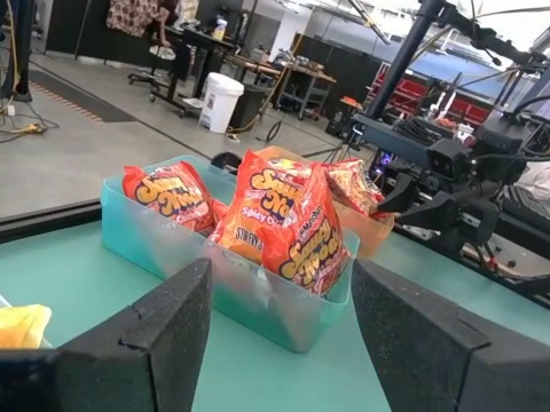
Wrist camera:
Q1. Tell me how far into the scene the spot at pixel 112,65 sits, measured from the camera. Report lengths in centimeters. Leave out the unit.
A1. 510.5

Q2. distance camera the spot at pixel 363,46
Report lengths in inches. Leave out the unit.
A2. 195.3

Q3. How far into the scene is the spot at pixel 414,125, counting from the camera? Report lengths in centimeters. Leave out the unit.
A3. 121.1

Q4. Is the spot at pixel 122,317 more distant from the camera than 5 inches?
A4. no

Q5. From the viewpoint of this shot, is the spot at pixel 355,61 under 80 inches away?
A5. no

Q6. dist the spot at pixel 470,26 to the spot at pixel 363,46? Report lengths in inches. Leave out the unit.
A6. 166.5

